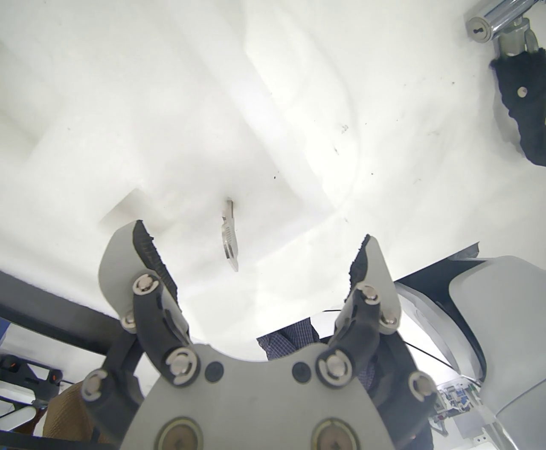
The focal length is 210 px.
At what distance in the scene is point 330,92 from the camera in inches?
4.92

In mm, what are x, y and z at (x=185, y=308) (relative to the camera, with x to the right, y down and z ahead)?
(-96, 102, 256)

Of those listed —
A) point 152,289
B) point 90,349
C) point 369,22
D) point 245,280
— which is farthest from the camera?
point 90,349

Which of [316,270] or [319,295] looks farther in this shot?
[319,295]

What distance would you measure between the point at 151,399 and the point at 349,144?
17.3cm

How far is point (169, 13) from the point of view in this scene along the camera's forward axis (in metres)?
0.08

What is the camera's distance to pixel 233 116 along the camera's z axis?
0.408 ft

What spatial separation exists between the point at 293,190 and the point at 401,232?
0.461ft

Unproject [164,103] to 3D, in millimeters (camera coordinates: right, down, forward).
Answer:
(-46, -60, 95)

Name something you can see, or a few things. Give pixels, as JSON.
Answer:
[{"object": "keyhole", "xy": [477, 30]}, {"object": "key", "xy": [229, 240]}]

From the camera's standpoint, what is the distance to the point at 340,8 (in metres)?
0.10

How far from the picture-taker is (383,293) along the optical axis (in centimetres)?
8.9

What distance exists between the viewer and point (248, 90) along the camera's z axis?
11.8cm

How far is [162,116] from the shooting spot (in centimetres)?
9.7

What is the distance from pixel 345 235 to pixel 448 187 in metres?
0.11

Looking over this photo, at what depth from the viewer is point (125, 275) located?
0.291 feet

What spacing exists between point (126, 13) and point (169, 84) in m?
0.03
